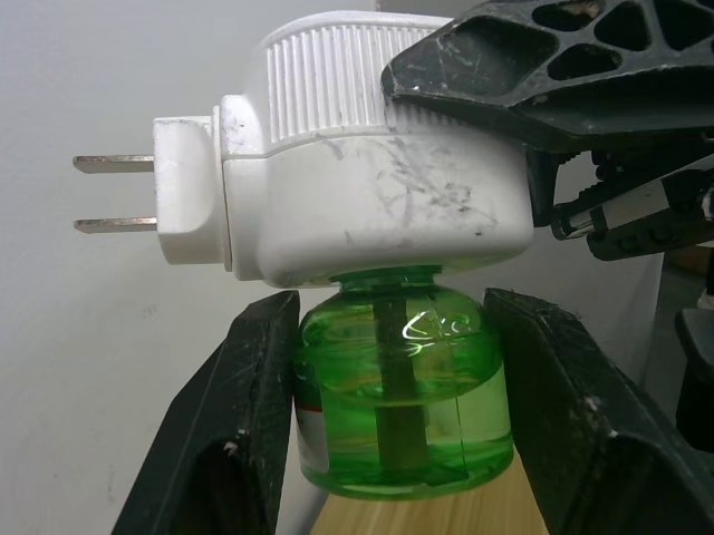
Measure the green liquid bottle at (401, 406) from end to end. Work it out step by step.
Physical size ~ 4.0 cm
Edge pixels: (388, 270), (410, 497)
Size in pixels = sqrt((410 - 388)**2 + (497 - 270)**2) = 228 px
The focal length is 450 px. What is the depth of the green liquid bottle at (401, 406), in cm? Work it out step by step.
Depth = focal length * physical size / size in pixels = 450 * 4.0 / 228 = 7.9 cm
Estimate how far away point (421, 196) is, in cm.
7.3
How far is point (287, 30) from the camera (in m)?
0.077
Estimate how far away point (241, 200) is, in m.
0.076
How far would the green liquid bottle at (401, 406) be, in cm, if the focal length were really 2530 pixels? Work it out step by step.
Depth = focal length * physical size / size in pixels = 2530 * 4.0 / 228 = 44.4 cm
